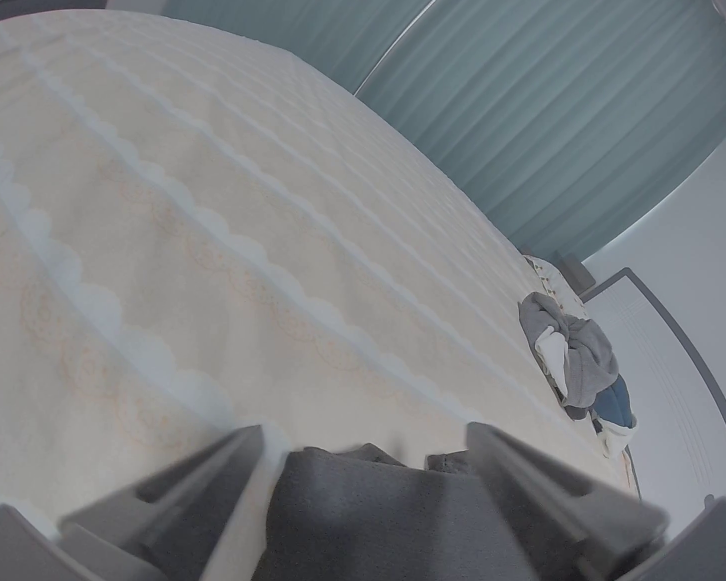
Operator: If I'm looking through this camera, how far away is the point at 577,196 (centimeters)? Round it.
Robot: In camera coordinates, the point at 577,196 has a depth of 122 centimeters.
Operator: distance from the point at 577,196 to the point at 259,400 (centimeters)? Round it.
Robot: The distance from the point at 577,196 to the point at 259,400 is 183 centimeters.
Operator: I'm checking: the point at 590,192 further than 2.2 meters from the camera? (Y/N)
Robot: N
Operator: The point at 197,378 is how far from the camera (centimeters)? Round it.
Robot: The z-distance from the camera to the point at 197,378 is 9 centimeters.
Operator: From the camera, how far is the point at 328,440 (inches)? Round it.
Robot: Seen from the camera, the point at 328,440 lies at a depth of 4 inches.
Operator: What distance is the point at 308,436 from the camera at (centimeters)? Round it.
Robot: The point at 308,436 lies at roughly 10 centimeters from the camera.
